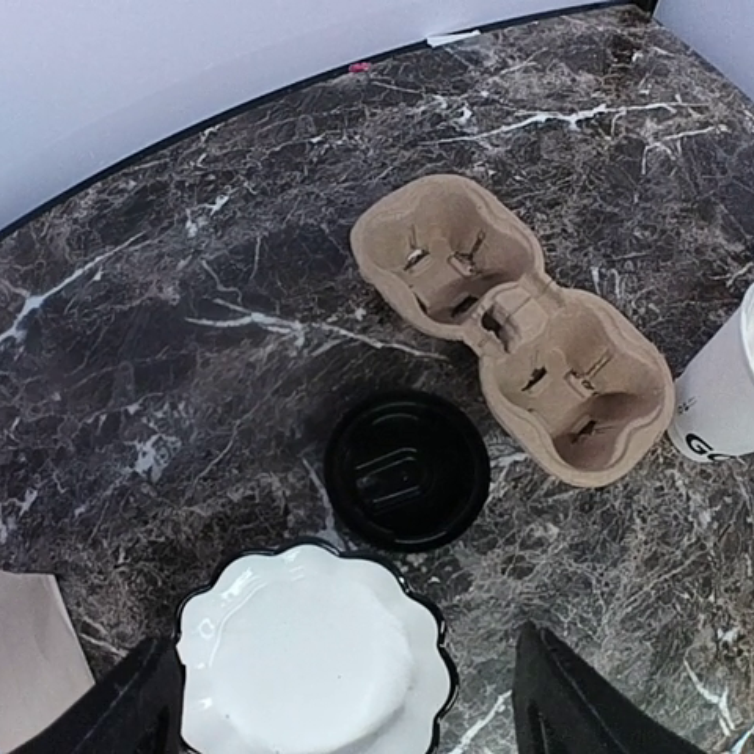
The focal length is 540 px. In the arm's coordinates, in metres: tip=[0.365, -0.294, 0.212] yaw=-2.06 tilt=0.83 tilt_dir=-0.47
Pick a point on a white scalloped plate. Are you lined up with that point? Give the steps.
White scalloped plate: at (308, 651)
Spot straight below the gripper: (354, 624)
Error right in the image ≈ -0.024 m
Error up in the image ≈ -0.014 m
Image right, in the arm's axes = (cos(yaw), sin(yaw)) = (cos(-2.06), sin(-2.06)) = (-0.470, -0.883)
Image up, in the arm's axes = (-sin(yaw), cos(yaw)) = (0.883, -0.470)
Move = error right * image right + error up * image up = -0.024 * (-0.470, -0.883) + (-0.014) * (0.883, -0.470) = (-0.001, 0.028) m
Goal = tip + move = (0.365, -0.294) + (-0.001, 0.028) = (0.364, -0.266) m
Distance to move = sqrt((-0.001)^2 + 0.028^2) = 0.028 m
Lined up (within 0.02 m)? 0.028 >= 0.02, so no
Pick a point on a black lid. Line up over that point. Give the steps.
Black lid: at (406, 462)
Spot straight below the gripper: (354, 624)
Error right in the image ≈ 0.030 m
Error up in the image ≈ 0.088 m
Image right, in the arm's axes = (cos(yaw), sin(yaw)) = (cos(-2.06), sin(-2.06)) = (-0.470, -0.883)
Image up, in the arm's axes = (-sin(yaw), cos(yaw)) = (0.883, -0.470)
Move = error right * image right + error up * image up = 0.030 * (-0.470, -0.883) + 0.088 * (0.883, -0.470) = (0.064, -0.068) m
Goal = tip + move = (0.365, -0.294) + (0.064, -0.068) = (0.429, -0.362) m
Distance to move = sqrt(0.064^2 + (-0.068)^2) = 0.093 m
Already lined up (within 0.02 m)? 0.093 >= 0.02, so no
